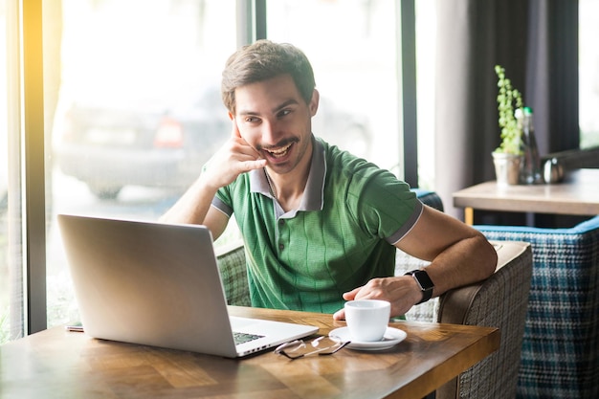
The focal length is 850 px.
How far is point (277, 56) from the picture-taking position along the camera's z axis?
6.97 feet

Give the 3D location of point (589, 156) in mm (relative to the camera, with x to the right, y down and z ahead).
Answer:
(1844, -273, 5391)

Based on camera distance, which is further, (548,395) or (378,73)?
(378,73)

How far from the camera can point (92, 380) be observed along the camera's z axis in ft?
4.59

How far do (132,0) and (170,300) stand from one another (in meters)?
1.37

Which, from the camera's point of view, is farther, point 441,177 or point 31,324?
point 441,177

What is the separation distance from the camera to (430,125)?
183 inches

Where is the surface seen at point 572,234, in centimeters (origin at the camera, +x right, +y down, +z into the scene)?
(87, 11, 270)

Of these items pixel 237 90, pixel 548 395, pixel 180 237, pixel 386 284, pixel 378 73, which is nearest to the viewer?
pixel 180 237

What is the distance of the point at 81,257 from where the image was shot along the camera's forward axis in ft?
5.29

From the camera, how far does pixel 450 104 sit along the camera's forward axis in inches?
168

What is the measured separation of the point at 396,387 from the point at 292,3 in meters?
2.47

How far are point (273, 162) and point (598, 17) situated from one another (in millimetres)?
5195

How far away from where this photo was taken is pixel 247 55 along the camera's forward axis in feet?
6.89

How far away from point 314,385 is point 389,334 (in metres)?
0.29

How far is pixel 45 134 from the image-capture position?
7.45 feet

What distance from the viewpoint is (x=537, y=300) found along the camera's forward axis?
2812mm

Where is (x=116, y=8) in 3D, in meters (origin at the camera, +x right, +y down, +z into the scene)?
(-0.54, -0.57, 2.52)

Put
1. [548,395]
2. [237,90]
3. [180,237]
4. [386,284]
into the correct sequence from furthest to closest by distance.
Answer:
[548,395], [237,90], [386,284], [180,237]

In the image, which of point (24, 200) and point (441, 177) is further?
point (441, 177)

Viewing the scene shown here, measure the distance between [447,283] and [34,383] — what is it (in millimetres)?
1002

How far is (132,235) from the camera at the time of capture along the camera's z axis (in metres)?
1.50

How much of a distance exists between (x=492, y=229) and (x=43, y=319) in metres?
1.44
